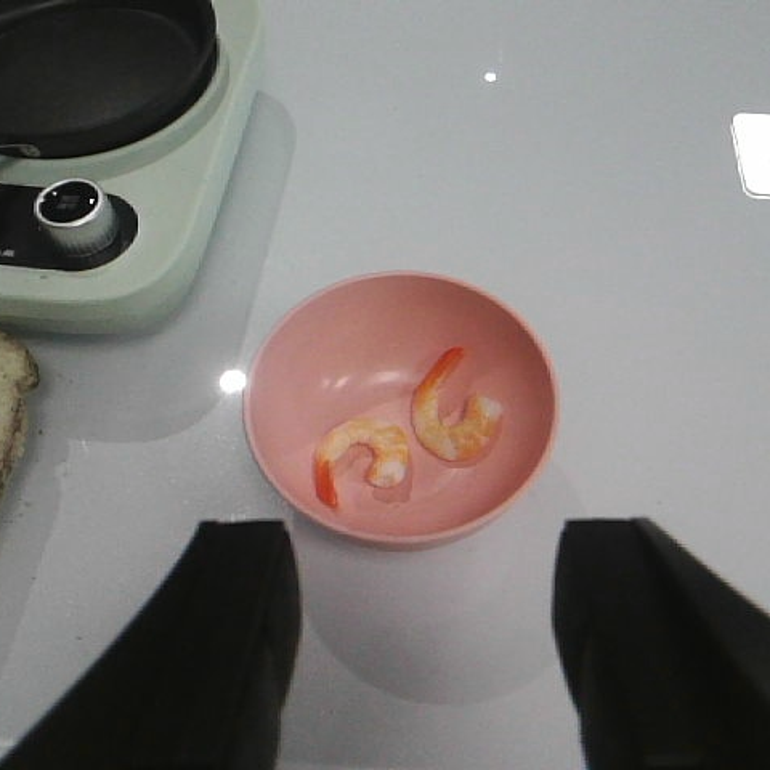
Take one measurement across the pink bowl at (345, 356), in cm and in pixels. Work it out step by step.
Real size: about 12.5 cm
Edge pixels: (299, 508), (502, 305)
Size in the image = sqrt((502 - 299)^2 + (508 - 305)^2) = 287 px
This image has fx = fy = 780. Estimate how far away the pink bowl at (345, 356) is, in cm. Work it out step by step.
Depth = focal length * real size / size in the image = 780 * 12.5 / 287 = 34.0 cm
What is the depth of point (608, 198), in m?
0.47
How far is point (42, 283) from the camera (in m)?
0.36
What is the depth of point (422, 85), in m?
0.52
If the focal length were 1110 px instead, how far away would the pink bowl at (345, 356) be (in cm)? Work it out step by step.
Depth = focal length * real size / size in the image = 1110 * 12.5 / 287 = 48.3 cm
